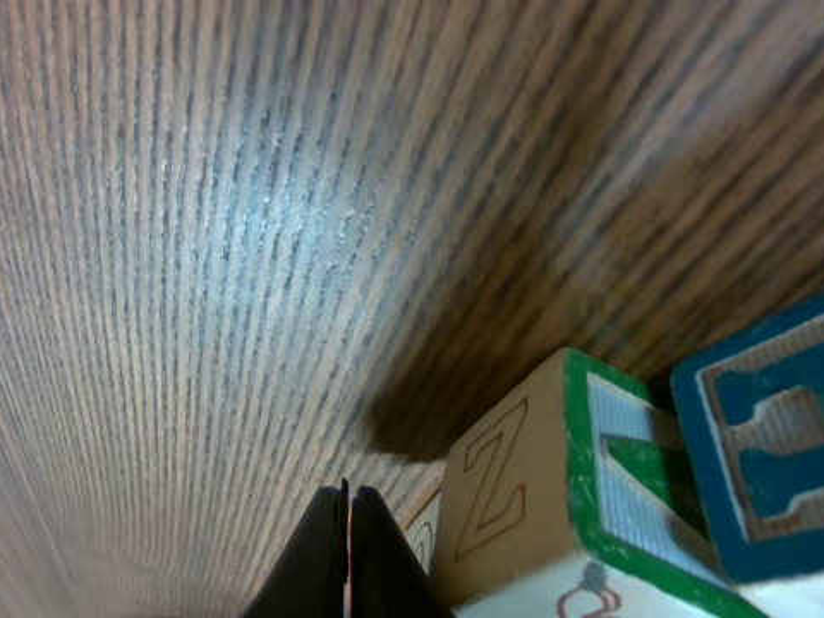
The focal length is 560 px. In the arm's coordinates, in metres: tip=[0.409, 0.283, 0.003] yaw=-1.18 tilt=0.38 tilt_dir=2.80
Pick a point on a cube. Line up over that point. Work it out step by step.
Cube: at (790, 392)
Going straight down, the gripper lands at: (363, 457)
Error right in the image: about 0.047 m
Error up in the image: about 0.044 m
Image right, in the arm's axes = (cos(yaw), sin(yaw)) = (cos(-1.18), sin(-1.18)) = (0.381, -0.925)
Image up, in the arm's axes = (-sin(yaw), cos(yaw)) = (0.925, 0.381)
Move = error right * image right + error up * image up = 0.047 * (0.381, -0.925) + 0.044 * (0.925, 0.381) = (0.059, -0.027) m
New position = tip + move = (0.409, 0.283) + (0.059, -0.027) = (0.468, 0.256) m
Distance to move = sqrt(0.059^2 + (-0.027)^2) = 0.065 m
Lined up before moving (within 0.02 m)? 0.065 >= 0.02, so no
